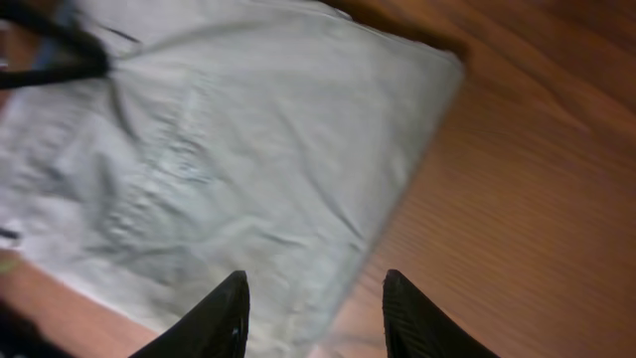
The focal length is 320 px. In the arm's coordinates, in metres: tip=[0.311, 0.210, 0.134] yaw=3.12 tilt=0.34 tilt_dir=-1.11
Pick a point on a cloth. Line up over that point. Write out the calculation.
Cloth: at (197, 168)
Spot straight below the gripper: (348, 201)
Error right in the image ≈ -0.118 m
Error up in the image ≈ 0.021 m
Image right, in the arm's axes = (cos(yaw), sin(yaw)) = (cos(3.12), sin(3.12)) = (-1.000, 0.022)
Image up, in the arm's axes = (-sin(yaw), cos(yaw)) = (-0.022, -1.000)
Move = error right * image right + error up * image up = -0.118 * (-1.000, 0.022) + 0.021 * (-0.022, -1.000) = (0.118, -0.024) m
New position = tip + move = (0.311, 0.210) + (0.118, -0.024) = (0.429, 0.186) m
Length of the move = sqrt(0.118^2 + (-0.024)^2) = 0.120 m
Lined up already (within 0.02 m)? 0.120 >= 0.02, so no
